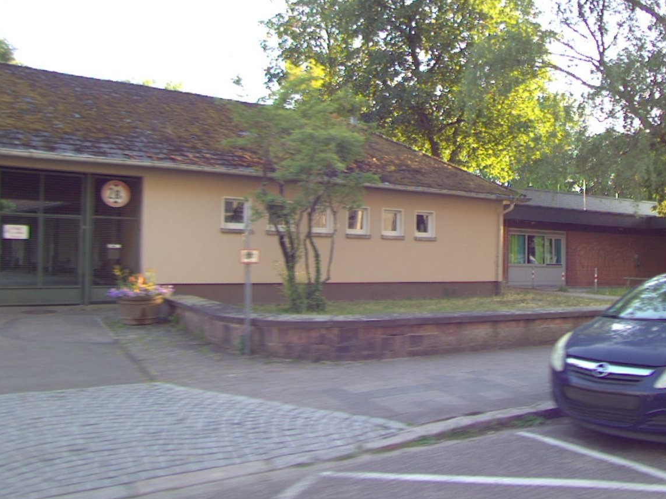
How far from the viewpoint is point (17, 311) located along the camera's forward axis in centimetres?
1133

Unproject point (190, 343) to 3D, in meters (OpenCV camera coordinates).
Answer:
(-2.04, 1.30, 8.39)

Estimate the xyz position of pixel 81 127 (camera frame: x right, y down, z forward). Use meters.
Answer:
(-5.87, -2.75, 13.78)

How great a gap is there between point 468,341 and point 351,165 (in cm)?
902

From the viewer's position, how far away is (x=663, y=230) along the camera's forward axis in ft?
113

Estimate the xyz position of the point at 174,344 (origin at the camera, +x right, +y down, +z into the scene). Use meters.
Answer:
(-2.27, 1.30, 8.39)

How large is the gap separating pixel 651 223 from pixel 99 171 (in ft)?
95.7

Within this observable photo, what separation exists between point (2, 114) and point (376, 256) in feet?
32.8

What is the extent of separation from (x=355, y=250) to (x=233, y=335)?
8.80 meters

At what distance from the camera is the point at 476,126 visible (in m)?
26.7

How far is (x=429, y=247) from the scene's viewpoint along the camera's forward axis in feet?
59.1

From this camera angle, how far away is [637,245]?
32.9 metres

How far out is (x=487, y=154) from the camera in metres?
27.1

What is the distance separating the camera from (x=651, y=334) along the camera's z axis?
4576 mm

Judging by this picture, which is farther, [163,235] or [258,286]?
[258,286]

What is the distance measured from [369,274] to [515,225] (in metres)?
14.1

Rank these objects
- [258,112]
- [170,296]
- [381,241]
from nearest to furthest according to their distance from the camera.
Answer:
[170,296], [258,112], [381,241]

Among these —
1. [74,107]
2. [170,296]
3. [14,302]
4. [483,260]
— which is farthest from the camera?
[483,260]

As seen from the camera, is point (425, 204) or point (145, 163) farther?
point (425, 204)

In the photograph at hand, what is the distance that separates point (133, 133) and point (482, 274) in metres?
11.5

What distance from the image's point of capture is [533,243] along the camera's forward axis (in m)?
29.3

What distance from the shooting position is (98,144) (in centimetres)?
1318

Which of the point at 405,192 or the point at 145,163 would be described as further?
the point at 405,192
